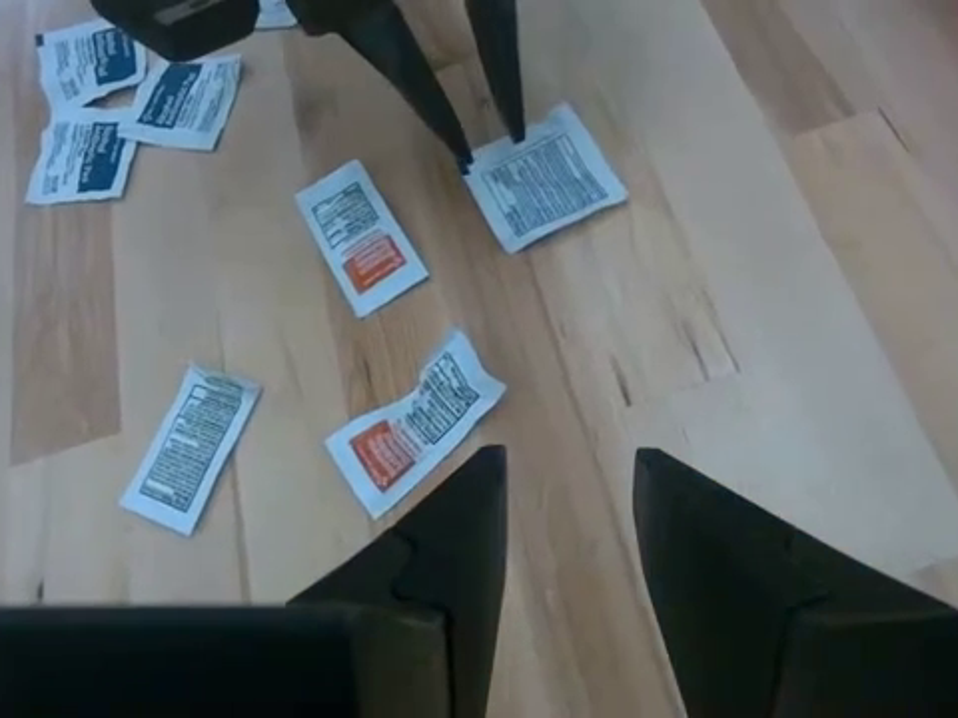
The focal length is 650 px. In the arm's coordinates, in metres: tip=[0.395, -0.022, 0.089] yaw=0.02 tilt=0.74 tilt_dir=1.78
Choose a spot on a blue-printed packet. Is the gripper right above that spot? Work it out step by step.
Blue-printed packet: at (186, 92)
Spot straight below the gripper: (597, 535)
Error right in the picture: about -0.176 m
Error up in the picture: about 0.195 m
Picture right, in the arm's axes = (cos(yaw), sin(yaw)) = (cos(0.02), sin(0.02)) = (1.000, 0.020)
Picture up, in the arm's axes = (-sin(yaw), cos(yaw)) = (-0.020, 1.000)
Move = error right * picture right + error up * picture up = -0.176 * (1.000, 0.020) + 0.195 * (-0.020, 1.000) = (-0.180, 0.191) m
New position = tip + move = (0.395, -0.022) + (-0.180, 0.191) = (0.215, 0.169) m
Length of the move = sqrt((-0.180)^2 + 0.191^2) = 0.262 m
Lined up (within 0.02 m)? 0.262 >= 0.02, so no
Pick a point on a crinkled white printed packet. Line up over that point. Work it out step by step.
Crinkled white printed packet: at (541, 180)
Spot straight below the gripper: (597, 535)
Error right in the picture: about -0.015 m
Error up in the picture: about 0.129 m
Picture right, in the arm's axes = (cos(yaw), sin(yaw)) = (cos(0.02), sin(0.02)) = (1.000, 0.020)
Picture up, in the arm's axes = (-sin(yaw), cos(yaw)) = (-0.020, 1.000)
Move = error right * picture right + error up * picture up = -0.015 * (1.000, 0.020) + 0.129 * (-0.020, 1.000) = (-0.018, 0.129) m
New position = tip + move = (0.395, -0.022) + (-0.018, 0.129) = (0.377, 0.107) m
Length of the move = sqrt((-0.018)^2 + 0.129^2) = 0.130 m
Lined up before moving (within 0.02 m)? 0.130 >= 0.02, so no
